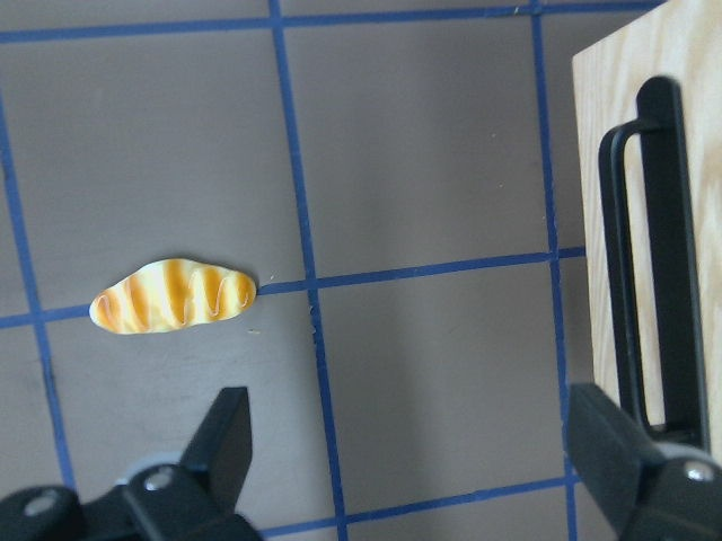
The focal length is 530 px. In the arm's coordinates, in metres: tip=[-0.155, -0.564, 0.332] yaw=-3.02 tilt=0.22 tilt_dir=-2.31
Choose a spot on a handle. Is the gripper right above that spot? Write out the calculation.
Handle: pixel (666, 247)
Where the gripper would land: (330, 289)
Offset right in the picture ≈ 0.184 m
Offset up in the picture ≈ 0.040 m
Picture right, in the arm's axes = (cos(yaw), sin(yaw)) = (cos(-3.02), sin(-3.02)) = (-0.993, -0.121)
Picture up, in the arm's axes = (-sin(yaw), cos(yaw)) = (0.121, -0.993)
Move = offset right * picture right + offset up * picture up = 0.184 * (-0.993, -0.121) + 0.040 * (0.121, -0.993) = (-0.178, -0.062) m
Target = tip + move = (-0.155, -0.564) + (-0.178, -0.062) = (-0.333, -0.626) m
Length of the move = sqrt((-0.178)^2 + (-0.062)^2) = 0.188 m
Lined up (within 0.02 m)? 0.188 >= 0.02, so no
